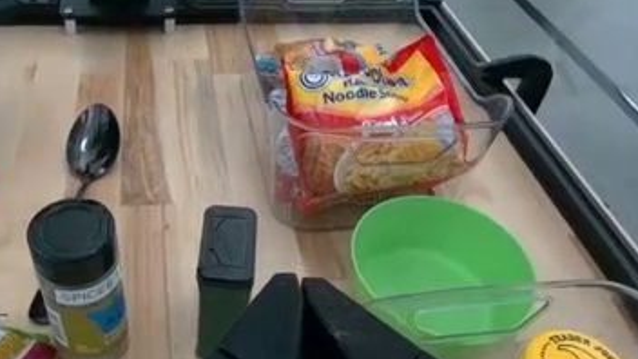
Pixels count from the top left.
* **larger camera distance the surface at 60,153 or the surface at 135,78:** the surface at 135,78
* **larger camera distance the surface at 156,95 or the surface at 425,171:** the surface at 156,95
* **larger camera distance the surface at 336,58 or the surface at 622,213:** the surface at 622,213
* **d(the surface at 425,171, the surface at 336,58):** 14.1 centimeters
